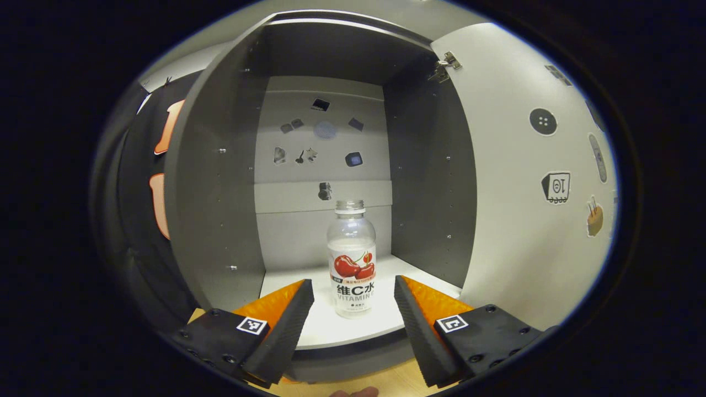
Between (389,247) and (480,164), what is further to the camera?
(389,247)

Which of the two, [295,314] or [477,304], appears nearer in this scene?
[295,314]

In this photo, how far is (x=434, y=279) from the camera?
303mm

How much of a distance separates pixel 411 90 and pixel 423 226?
1.251 feet

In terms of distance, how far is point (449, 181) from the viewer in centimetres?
28.8

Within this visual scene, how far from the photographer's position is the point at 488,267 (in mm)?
186

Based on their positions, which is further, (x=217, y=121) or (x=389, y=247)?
(x=389, y=247)

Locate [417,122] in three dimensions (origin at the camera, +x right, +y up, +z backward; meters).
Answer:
(0.153, 0.207, -0.351)

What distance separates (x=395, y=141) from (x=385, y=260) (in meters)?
0.367

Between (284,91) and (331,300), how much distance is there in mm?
581

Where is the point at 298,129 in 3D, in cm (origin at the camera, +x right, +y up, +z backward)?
(-13.5, 20.6, -40.2)

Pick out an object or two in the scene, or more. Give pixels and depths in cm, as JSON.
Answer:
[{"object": "cabinet", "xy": [220, 181], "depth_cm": 17.3}, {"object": "bottle", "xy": [352, 258], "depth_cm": 19.7}]

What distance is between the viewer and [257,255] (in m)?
0.318

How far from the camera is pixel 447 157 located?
0.941 ft

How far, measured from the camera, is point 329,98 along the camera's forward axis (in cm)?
42.5

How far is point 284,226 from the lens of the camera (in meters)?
0.382

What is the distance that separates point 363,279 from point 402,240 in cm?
25.8

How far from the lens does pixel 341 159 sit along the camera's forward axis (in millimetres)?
436
